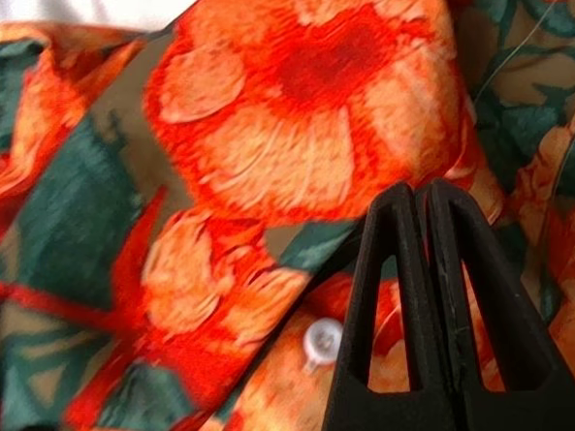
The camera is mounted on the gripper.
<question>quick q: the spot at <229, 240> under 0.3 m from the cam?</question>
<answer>yep</answer>
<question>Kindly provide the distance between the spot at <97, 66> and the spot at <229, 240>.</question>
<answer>0.075 m</answer>
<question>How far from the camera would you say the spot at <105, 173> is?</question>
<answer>0.201 m</answer>
